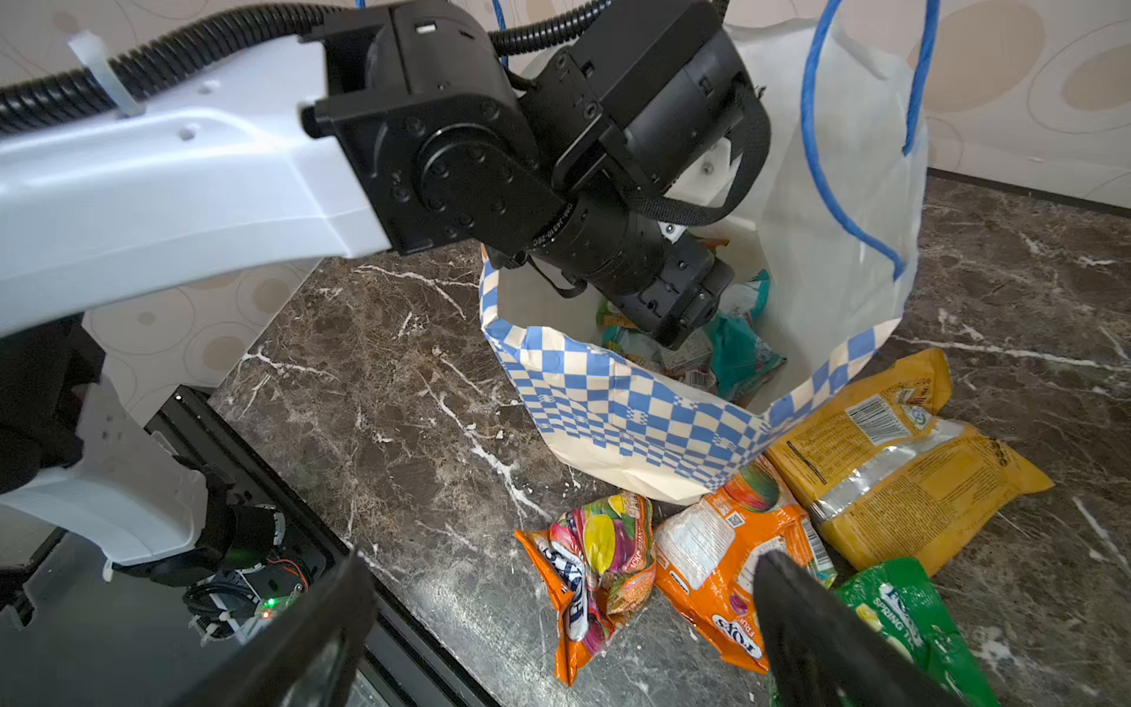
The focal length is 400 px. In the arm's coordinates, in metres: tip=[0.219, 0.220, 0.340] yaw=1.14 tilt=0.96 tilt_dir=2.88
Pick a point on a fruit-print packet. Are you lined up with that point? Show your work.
Fruit-print packet: at (599, 551)
Spot straight below the gripper: (638, 572)
Error right in the picture ≈ -0.030 m
Error up in the picture ≈ 0.015 m
Picture right, in the arm's axes = (cos(yaw), sin(yaw)) = (cos(1.14), sin(1.14)) = (0.418, 0.909)
Picture up, in the arm's axes = (-sin(yaw), cos(yaw)) = (-0.909, 0.418)
Move = error right × picture right + error up × picture up = -0.030 × (0.418, 0.909) + 0.015 × (-0.909, 0.418) = (-0.026, -0.021) m
Goal = tip + move = (0.219, 0.220) + (-0.026, -0.021) = (0.193, 0.199) m
Distance to move = √((-0.026)² + (-0.021)²) = 0.033 m
Lined up (within 0.02 m)? 0.033 ≥ 0.02, so no
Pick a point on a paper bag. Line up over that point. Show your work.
Paper bag: at (642, 416)
Spot straight below the gripper: (638, 572)
Error right in the picture ≈ 0.017 m
Error up in the picture ≈ 0.077 m
Picture right, in the arm's axes = (cos(yaw), sin(yaw)) = (cos(1.14), sin(1.14)) = (0.418, 0.909)
Picture up, in the arm's axes = (-sin(yaw), cos(yaw)) = (-0.909, 0.418)
Move = error right × picture right + error up × picture up = 0.017 × (0.418, 0.909) + 0.077 × (-0.909, 0.418) = (-0.063, 0.048) m
Goal = tip + move = (0.219, 0.220) + (-0.063, 0.048) = (0.156, 0.268) m
Distance to move = √((-0.063)² + 0.048²) = 0.079 m
Lined up before the move (within 0.02 m)? 0.079 ≥ 0.02, so no
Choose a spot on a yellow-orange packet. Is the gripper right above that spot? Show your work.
Yellow-orange packet: at (900, 465)
Spot straight below the gripper: (638, 572)
Error right in the picture ≈ 0.228 m
Error up in the picture ≈ 0.081 m
Picture right, in the arm's axes = (cos(yaw), sin(yaw)) = (cos(1.14), sin(1.14)) = (0.418, 0.909)
Picture up, in the arm's axes = (-sin(yaw), cos(yaw)) = (-0.909, 0.418)
Move = error right × picture right + error up × picture up = 0.228 × (0.418, 0.909) + 0.081 × (-0.909, 0.418) = (0.022, 0.241) m
Goal = tip + move = (0.219, 0.220) + (0.022, 0.241) = (0.241, 0.461) m
Distance to move = √(0.022² + 0.241²) = 0.242 m
Lined up (within 0.02 m)? 0.242 ≥ 0.02, so no
